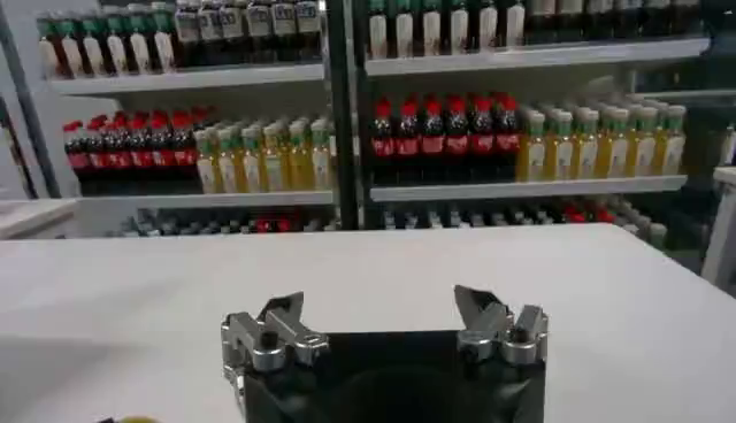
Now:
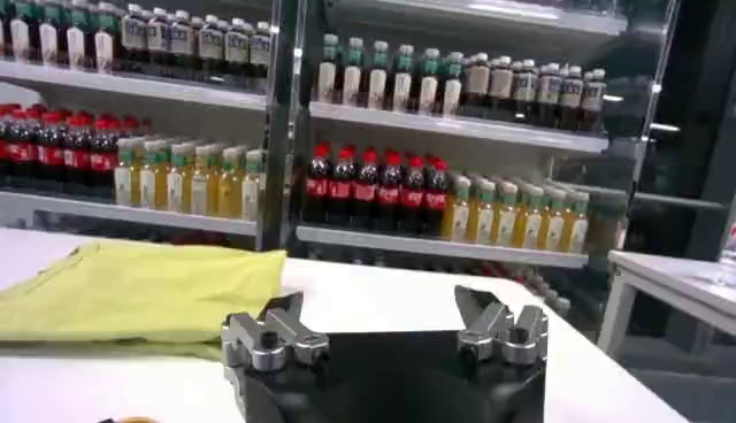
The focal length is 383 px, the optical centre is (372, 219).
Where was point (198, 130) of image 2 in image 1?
[264, 110]
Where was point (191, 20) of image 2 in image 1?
[235, 1]
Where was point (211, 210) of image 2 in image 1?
[287, 186]
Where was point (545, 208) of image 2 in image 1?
[632, 130]
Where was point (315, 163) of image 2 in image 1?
[379, 124]
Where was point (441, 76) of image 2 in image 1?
[500, 4]
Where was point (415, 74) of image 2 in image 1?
[471, 8]
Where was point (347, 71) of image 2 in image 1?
[399, 20]
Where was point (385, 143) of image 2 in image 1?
[446, 89]
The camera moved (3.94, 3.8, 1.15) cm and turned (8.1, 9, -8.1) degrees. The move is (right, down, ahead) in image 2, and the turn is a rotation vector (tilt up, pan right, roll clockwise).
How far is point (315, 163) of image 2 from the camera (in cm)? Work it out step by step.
Match in image 1: (379, 124)
Lens distortion: small
Corrected for the turn = (379, 124) rotated by (-8.1, -9, 8.1) degrees = (329, 177)
Disparity in x = 329 - 315 = 14 px
Pixels from centre = 329 - 372 = -43 px
Depth = (focal length · move right - pixels from centre · move ahead) / disparity = (383 · 3.94 - (-43) · 1.15) / 14 = (1509.02 - (-49.45)) / 14 = 1558.47 / 14 = 111.3 cm
